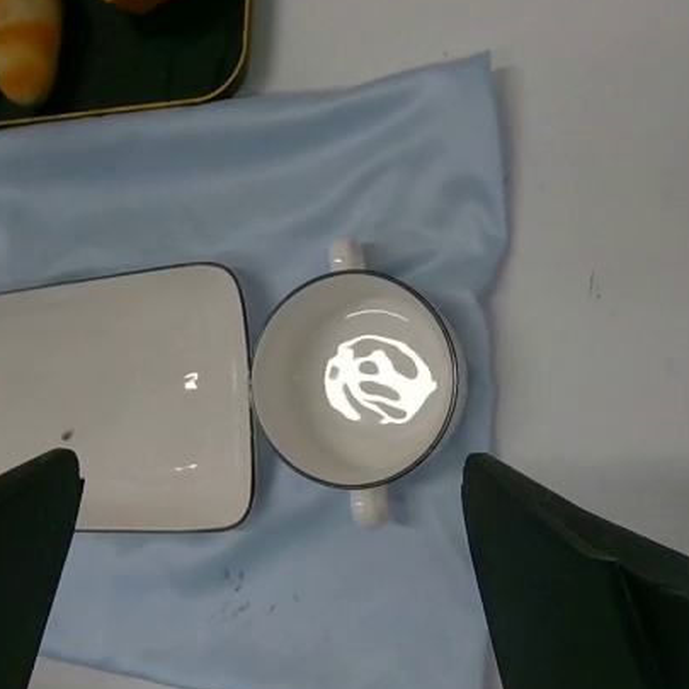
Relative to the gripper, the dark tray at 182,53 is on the left.
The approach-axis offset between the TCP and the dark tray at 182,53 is 35cm.
